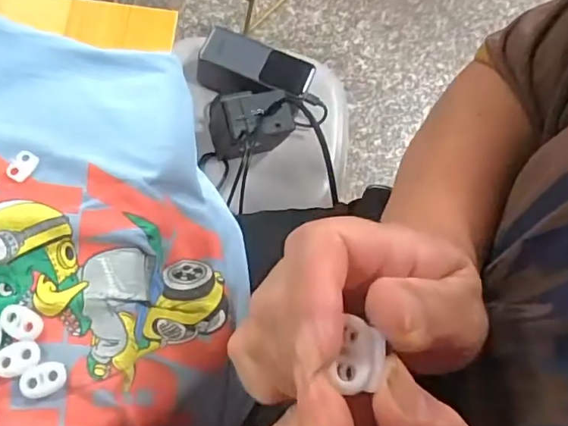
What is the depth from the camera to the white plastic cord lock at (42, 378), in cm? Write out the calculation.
Opposite edges: (19, 379), (66, 379)
Physical span across the view ≈ 2.3 cm
Span in pixels = 66 - 19 = 47 px
Focal length ≈ 510 px
Depth = focal length * physical span / span in pixels = 510 * 2.3 / 47 = 25.0 cm
